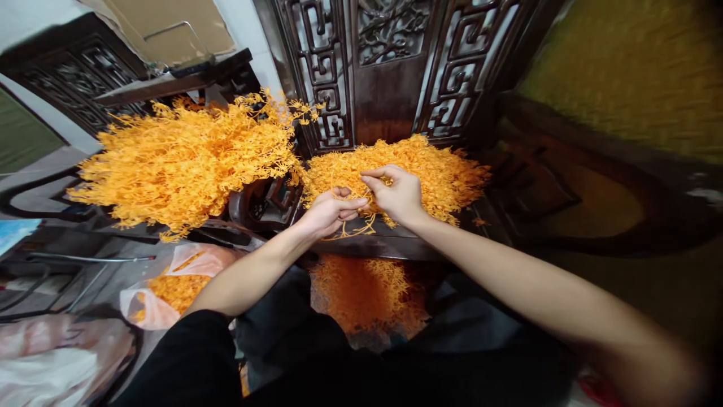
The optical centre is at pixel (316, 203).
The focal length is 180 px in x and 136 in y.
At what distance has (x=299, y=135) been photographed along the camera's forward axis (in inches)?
24.85

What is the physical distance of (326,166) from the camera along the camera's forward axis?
618mm

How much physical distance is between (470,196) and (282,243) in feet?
1.755

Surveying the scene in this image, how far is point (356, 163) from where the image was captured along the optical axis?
0.559 metres

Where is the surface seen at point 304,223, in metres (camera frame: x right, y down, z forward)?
(-0.018, 0.041, 0.275)

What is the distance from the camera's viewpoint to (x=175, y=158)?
0.374 metres

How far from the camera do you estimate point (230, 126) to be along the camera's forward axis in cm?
35.0

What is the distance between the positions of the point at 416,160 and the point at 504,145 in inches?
7.44

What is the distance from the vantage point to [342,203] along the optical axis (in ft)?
0.909

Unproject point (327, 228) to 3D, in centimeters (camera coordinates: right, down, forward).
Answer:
(1.9, 5.4, 28.5)

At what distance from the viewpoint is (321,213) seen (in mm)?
274

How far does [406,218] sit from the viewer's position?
0.864ft

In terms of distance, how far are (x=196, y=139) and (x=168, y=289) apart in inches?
25.71

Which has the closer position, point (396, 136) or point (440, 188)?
point (440, 188)

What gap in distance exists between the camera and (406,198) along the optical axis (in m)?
0.261

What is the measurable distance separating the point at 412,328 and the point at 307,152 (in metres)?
0.865

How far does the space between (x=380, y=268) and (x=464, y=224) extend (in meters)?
0.289

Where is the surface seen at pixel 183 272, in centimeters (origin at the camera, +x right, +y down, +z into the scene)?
(-45.5, 31.1, 60.8)

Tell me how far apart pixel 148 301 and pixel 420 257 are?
32.28 inches
